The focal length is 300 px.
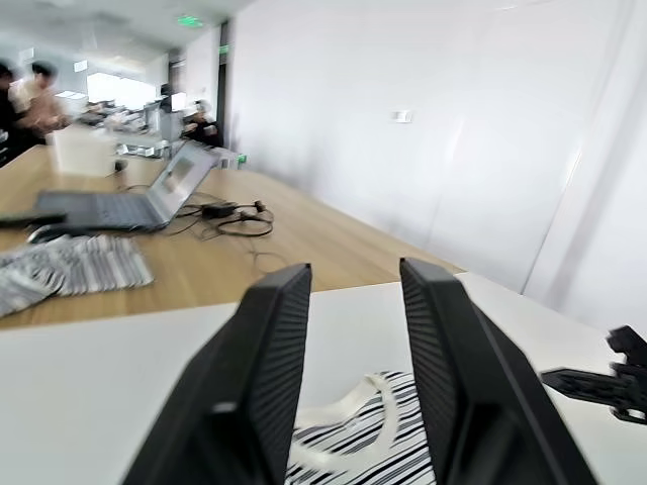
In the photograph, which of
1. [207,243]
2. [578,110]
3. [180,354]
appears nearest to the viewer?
[180,354]

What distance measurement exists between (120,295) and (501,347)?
0.548 metres

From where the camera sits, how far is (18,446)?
0.239 meters

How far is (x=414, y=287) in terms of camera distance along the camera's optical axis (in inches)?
3.09

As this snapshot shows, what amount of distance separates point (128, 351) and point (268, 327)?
38.9cm

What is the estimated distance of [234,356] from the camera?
6.0cm

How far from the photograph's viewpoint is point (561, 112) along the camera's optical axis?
1.164 m

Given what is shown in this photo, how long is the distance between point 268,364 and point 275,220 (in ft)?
3.598

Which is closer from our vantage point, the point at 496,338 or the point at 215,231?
the point at 496,338

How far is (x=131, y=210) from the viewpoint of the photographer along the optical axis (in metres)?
0.792

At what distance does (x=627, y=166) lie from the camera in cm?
103.4

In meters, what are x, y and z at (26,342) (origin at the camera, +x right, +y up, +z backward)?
(-0.346, -0.094, -0.338)

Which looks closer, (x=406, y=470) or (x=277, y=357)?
(x=277, y=357)

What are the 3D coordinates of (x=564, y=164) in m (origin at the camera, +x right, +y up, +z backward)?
(0.870, 0.359, -1.168)

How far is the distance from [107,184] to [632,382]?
1381mm

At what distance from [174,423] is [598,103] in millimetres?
1526

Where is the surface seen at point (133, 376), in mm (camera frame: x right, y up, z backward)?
(-220, -129, -334)

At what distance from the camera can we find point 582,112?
111.7 cm

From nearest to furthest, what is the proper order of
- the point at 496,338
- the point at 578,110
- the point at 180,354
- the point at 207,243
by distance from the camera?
the point at 496,338 → the point at 180,354 → the point at 207,243 → the point at 578,110

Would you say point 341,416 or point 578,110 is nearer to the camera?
point 341,416

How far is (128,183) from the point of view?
1.130 meters

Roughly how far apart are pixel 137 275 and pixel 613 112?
1505 mm

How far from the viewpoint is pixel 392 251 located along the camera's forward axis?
1120 mm
